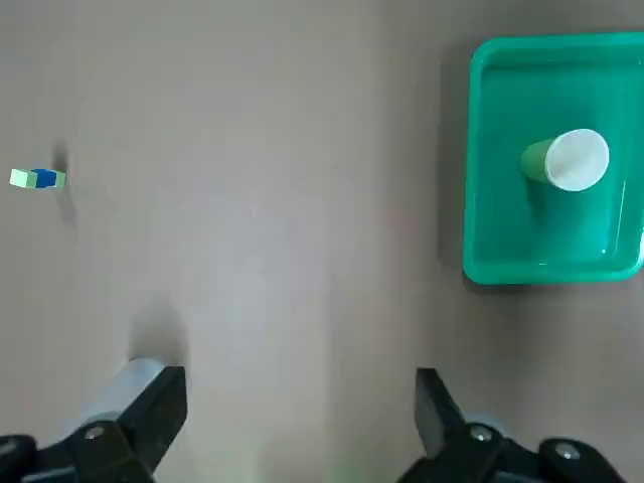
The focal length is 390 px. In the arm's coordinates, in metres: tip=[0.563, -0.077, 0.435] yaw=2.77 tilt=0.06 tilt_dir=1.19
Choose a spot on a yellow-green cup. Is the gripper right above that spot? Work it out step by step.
Yellow-green cup: pixel (570, 160)
Going straight down, the gripper lands at: (323, 227)
Offset right in the image ~ 0.288 m
Offset up in the image ~ 0.093 m
Image right, in the arm's axes = (cos(yaw), sin(yaw)) = (cos(2.77), sin(2.77)) = (-0.932, 0.363)
Image up, in the arm's axes = (-sin(yaw), cos(yaw)) = (-0.363, -0.932)
Move = offset right * image right + offset up * image up = 0.288 * (-0.932, 0.363) + 0.093 * (-0.363, -0.932) = (-0.302, 0.018) m
Target = tip + move = (0.563, -0.077) + (-0.302, 0.018) = (0.261, -0.059) m
Distance to move = sqrt((-0.302)**2 + 0.018**2) = 0.303 m
Lined up (within 0.02 m)? 0.303 >= 0.02, so no
